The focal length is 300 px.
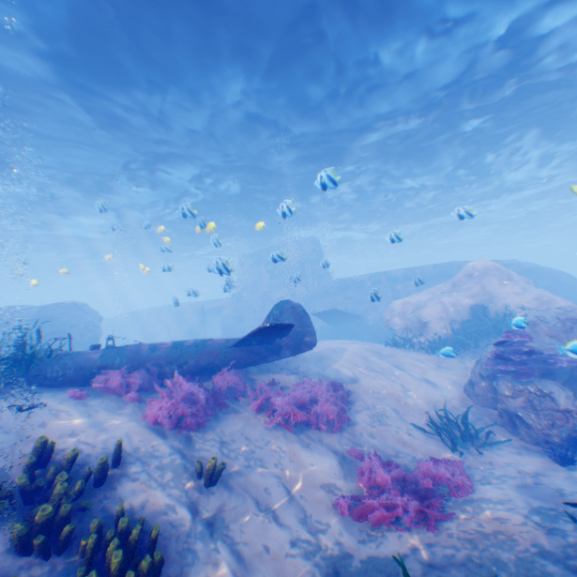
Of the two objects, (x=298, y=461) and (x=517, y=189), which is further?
(x=517, y=189)

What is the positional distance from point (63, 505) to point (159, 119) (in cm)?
1392

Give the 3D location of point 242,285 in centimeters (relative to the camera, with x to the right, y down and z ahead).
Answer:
(-480, -28, 3160)

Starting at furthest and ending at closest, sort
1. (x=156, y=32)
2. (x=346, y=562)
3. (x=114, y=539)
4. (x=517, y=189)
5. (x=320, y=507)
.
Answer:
(x=517, y=189) → (x=156, y=32) → (x=320, y=507) → (x=346, y=562) → (x=114, y=539)

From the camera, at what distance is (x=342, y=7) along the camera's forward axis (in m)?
8.95

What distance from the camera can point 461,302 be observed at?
51.9 feet

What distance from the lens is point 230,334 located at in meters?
25.9

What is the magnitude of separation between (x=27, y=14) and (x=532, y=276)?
94.7ft

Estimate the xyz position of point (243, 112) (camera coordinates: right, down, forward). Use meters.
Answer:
(-1.94, -7.63, 13.13)

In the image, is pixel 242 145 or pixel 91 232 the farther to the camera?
pixel 91 232

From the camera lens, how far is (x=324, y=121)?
14.2 metres

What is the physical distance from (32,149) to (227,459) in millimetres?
17111

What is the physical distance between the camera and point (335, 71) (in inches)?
446

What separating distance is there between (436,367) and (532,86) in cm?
1286

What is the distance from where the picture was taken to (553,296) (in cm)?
1383

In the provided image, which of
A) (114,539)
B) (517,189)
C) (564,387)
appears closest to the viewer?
(114,539)

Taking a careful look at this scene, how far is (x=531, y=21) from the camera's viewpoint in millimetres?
9861

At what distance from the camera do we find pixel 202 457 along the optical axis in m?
5.89

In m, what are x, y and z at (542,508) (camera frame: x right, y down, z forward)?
(4.25, 3.67, 4.90)

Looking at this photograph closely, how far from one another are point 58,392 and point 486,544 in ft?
28.5

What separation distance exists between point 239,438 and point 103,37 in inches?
478

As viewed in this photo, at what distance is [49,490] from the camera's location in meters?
4.49

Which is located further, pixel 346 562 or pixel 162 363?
pixel 162 363
